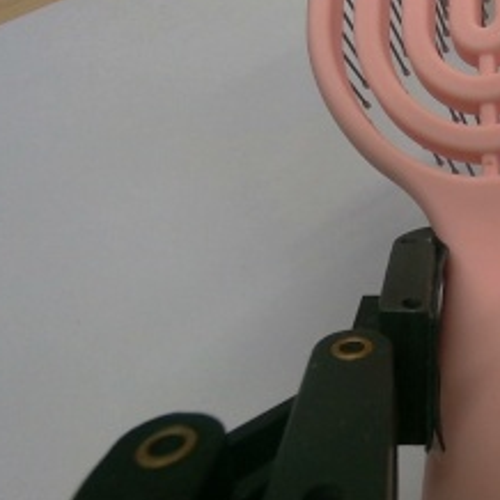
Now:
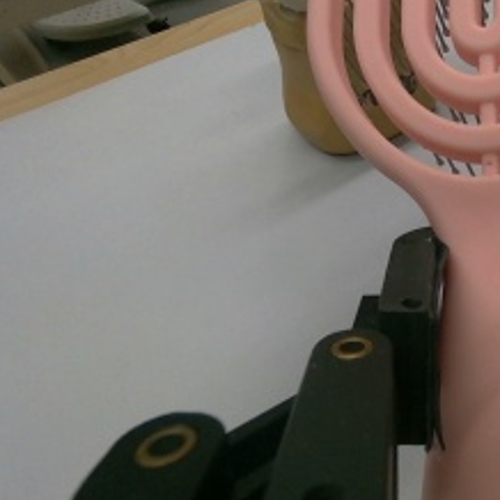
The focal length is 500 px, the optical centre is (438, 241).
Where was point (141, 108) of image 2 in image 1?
out of view
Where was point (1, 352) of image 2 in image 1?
[224, 164]
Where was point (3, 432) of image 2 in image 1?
[253, 225]
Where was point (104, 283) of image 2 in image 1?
[301, 106]
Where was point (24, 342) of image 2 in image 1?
[242, 156]
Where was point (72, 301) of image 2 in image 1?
[275, 122]
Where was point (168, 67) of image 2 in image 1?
out of view
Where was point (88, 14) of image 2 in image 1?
out of view
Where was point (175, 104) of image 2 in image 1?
out of view
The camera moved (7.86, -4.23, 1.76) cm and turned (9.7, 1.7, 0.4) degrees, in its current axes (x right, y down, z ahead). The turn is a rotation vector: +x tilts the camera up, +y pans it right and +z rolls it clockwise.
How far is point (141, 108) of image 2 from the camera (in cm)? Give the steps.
Match in image 1: out of view, so can't triangulate
Depth by eye ≈ 31.2 cm
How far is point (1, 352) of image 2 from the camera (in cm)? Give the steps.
Match in image 1: (224, 164)
Lens distortion: too large to triangulate
Depth by eye ≈ 20.5 cm
